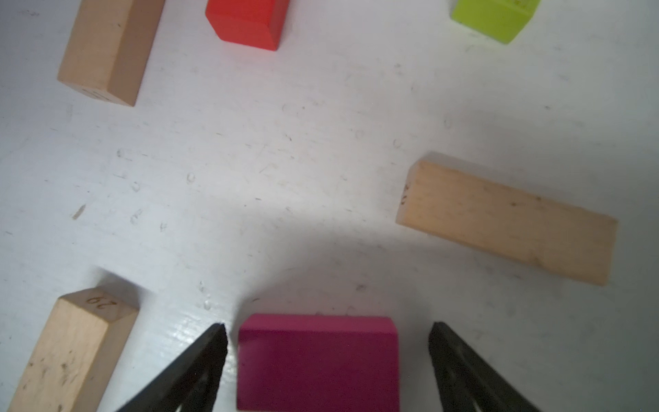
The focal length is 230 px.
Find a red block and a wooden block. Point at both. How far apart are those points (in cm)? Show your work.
Red block: at (245, 22), depth ≈ 9.9 cm
Wooden block: at (536, 230), depth ≈ 8.6 cm
Difference in the image plane ≈ 14.0 cm
Depth difference = 9.9 - 8.6 = 1.3 cm
Straight-line distance = sqrt(difference in the image plane^2 + depth difference^2) = sqrt(14.0^2 + 1.3^2) = 14.1 cm
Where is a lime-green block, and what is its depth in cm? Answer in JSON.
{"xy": [499, 18], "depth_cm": 10.0}
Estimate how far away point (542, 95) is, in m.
0.105
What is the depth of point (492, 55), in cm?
10.8
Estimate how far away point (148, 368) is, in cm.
10.3
